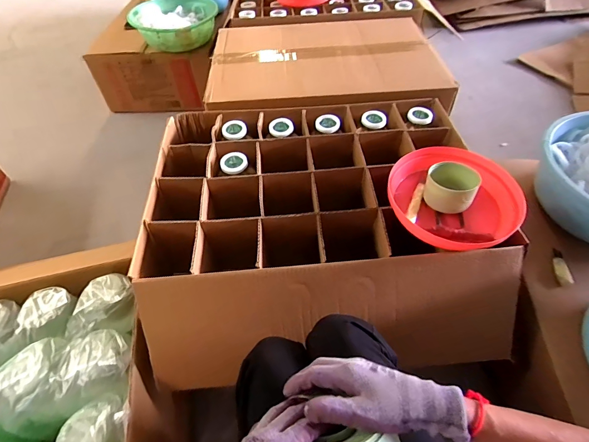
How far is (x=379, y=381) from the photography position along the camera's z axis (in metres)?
0.332

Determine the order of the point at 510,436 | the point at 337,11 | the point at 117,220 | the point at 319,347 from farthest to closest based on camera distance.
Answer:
the point at 337,11 → the point at 117,220 → the point at 319,347 → the point at 510,436

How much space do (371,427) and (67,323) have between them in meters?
0.645

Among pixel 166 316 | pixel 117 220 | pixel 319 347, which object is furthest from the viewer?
pixel 117 220

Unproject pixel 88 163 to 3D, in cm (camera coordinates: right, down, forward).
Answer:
(-84.7, -23.4, 138.4)

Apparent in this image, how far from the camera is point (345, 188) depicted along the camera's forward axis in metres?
0.792

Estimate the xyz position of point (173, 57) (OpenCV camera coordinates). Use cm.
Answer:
(-51.1, -69.5, 142.7)

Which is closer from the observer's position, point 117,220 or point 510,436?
point 510,436

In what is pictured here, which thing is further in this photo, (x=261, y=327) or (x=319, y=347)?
(x=261, y=327)

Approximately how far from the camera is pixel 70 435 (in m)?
0.556

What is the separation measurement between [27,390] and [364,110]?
3.004ft

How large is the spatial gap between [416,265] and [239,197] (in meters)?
0.384

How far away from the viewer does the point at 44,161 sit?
55.05 inches

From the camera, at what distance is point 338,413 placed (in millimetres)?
318

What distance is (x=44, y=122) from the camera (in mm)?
1574

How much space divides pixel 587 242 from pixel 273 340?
2.765 feet

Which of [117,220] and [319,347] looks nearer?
[319,347]

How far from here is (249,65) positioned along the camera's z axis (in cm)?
100.4

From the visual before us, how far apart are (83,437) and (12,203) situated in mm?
1030

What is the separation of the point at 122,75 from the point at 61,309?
3.697 feet

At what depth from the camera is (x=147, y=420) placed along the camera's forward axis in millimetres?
591

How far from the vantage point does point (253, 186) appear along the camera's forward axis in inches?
28.13

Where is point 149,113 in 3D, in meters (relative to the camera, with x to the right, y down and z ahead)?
(-0.697, -0.515, 1.619)
